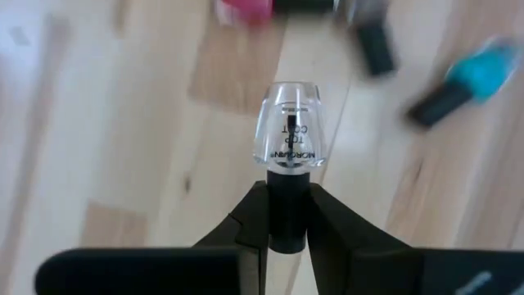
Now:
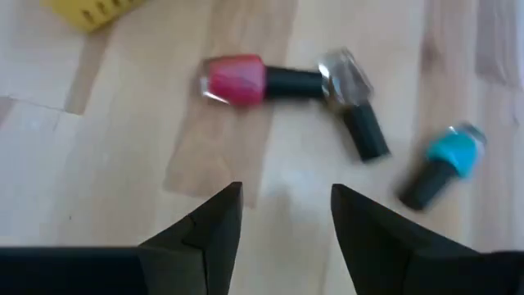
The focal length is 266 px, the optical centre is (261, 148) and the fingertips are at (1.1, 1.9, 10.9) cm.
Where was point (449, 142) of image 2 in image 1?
[476, 62]
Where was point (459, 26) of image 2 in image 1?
out of view
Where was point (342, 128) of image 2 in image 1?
[356, 44]
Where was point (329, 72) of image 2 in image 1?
out of view
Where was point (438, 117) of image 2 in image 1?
[476, 33]
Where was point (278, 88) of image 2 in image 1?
[291, 3]
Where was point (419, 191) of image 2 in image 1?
[428, 111]
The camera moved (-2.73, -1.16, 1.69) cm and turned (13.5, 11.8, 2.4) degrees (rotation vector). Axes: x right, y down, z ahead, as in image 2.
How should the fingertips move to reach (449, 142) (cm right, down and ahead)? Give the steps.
Match in image 1: (476, 62)
Lens distortion: small
With the camera's turn undone = (476, 62) rotated by (-13.5, -11.8, -2.4) degrees = (389, 127)
Shift in x = 389 − 449 = -60 px
Pixels from centre = 389 − 261 = 128 px
Depth = (focal length × move right − pixels from centre × move ahead) / shift = (266 × (-2.73) − 128 × 1.69) / (-60) = (-726.18 − 216.32) / (-60) = -942.5 / (-60) = 15.7 cm
Right of the camera = (x − centre x) × depth / focal length = (449 − 261) × 15.7 / 266 = 11.1 cm
Down from the camera = (y − centre y) × depth / focal length = (142 − 148) × 15.7 / 266 = -0.4 cm
Offset = (right, down, depth) − fingertips = (11.1, -0.4, 15.7) − (1.1, 1.9, 10.9) = (10.0, -2.3, 4.8) cm
Between the fingers? no
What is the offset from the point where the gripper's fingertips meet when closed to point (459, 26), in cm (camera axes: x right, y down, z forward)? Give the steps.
Match in image 1: out of view, so can't triangulate
Depth by eye ≈ 18.5 cm
Right of the camera ≈ 14.0 cm
Down from the camera ≈ -8.6 cm
Offset = (right, down, depth) − fingertips = (14.0, -8.6, 18.5) − (1.1, 1.9, 10.9) = (12.9, -10.5, 7.6) cm
Between the fingers? no
